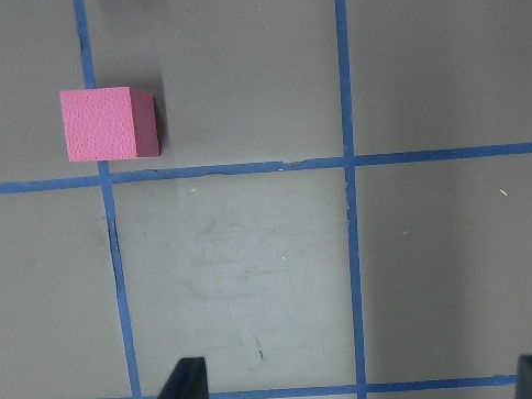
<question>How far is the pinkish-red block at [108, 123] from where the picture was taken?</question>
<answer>436 mm</answer>
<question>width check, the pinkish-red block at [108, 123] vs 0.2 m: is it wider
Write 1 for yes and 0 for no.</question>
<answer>0</answer>
